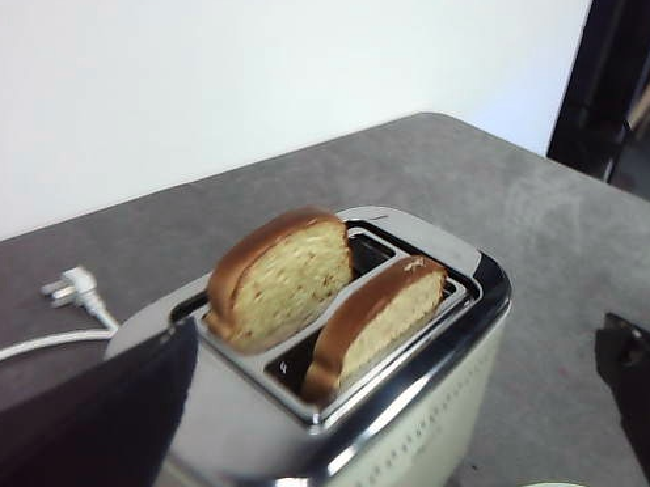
Relative to my fingers, the toaster is on my left.
Relative to my fingers, the bread @ (278, 276) is on my left.
The forward distance from the fingertips along the gripper's axis to the bread @ (278, 276) is 21.4 centimeters.
Viewed through the wrist-mounted camera, the toaster is displaced vertically from the gripper's boresight by 13.0 centimeters down.
In the gripper's forward direction, the gap from the tips to the toaster measures 11.4 centimeters.
